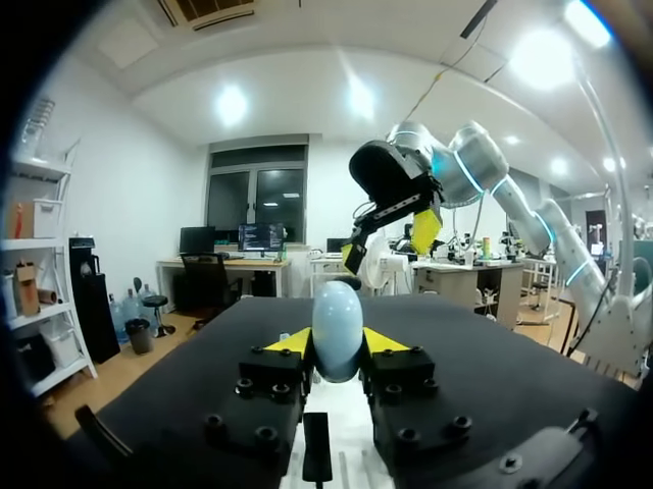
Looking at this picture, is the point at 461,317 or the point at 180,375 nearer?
the point at 180,375

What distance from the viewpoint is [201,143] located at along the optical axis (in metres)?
2.375

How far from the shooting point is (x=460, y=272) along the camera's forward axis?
4.602 ft

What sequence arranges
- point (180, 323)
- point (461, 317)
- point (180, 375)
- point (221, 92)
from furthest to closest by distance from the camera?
point (180, 323) → point (221, 92) → point (461, 317) → point (180, 375)

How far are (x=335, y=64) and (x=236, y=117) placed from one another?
4.420 ft

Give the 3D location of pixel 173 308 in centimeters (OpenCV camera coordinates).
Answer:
(-205.1, 75.0, 207.3)

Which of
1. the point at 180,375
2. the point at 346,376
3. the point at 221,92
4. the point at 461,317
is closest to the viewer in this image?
the point at 346,376

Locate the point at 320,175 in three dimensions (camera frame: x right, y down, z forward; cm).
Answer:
(-19.9, -96.4, 270.2)

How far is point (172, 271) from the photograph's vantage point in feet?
6.899

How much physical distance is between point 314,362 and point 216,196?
3.243m

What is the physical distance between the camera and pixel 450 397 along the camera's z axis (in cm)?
18.5

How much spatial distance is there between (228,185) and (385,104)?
92.33 inches

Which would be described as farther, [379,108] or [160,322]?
[379,108]

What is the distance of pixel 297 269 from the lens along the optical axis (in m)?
2.560

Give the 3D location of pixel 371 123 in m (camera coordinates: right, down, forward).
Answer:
(0.453, -1.584, 2.356)

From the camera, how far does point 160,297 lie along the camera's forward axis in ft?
5.052

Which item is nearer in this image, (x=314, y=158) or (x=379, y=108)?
(x=379, y=108)

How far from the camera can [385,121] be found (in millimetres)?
2273

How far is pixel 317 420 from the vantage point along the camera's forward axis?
13.5cm

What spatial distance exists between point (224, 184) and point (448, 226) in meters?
3.205

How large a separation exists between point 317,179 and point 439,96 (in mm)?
1830

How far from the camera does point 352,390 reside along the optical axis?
0.725 ft

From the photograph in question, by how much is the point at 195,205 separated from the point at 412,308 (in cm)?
309.9
